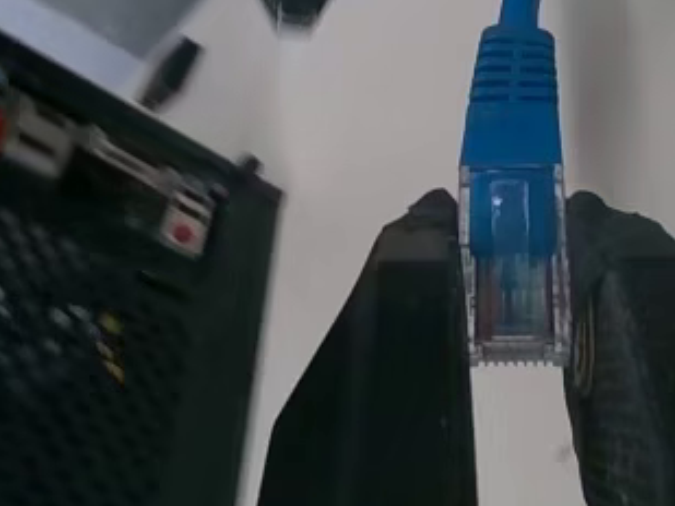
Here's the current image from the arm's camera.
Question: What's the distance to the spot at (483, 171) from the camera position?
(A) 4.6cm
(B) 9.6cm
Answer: (B) 9.6cm

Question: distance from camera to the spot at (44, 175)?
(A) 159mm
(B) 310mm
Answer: (B) 310mm

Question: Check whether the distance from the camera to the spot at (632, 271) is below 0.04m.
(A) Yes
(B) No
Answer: (B) No

